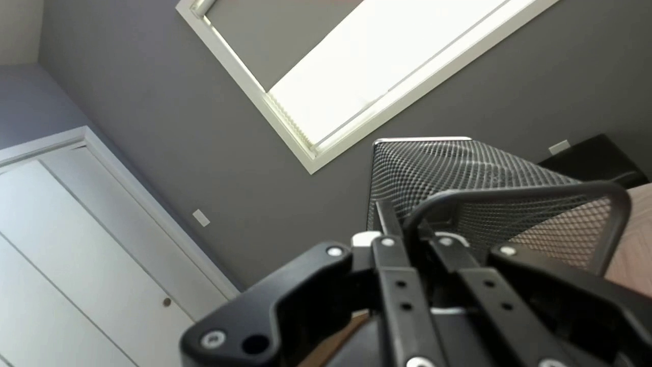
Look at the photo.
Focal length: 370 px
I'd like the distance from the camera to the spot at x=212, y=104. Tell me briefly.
I'd estimate 2.45 metres.
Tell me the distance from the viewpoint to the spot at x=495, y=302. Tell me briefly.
Estimated at 0.09 metres.
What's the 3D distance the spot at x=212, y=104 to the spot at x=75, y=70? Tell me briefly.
About 1.19 metres apart.
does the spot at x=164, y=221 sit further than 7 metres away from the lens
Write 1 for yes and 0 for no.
0
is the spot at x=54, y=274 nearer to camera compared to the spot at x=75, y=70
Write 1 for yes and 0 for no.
1
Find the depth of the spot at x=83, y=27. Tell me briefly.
Approximately 2.56 metres.
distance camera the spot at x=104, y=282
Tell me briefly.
2.57 metres.
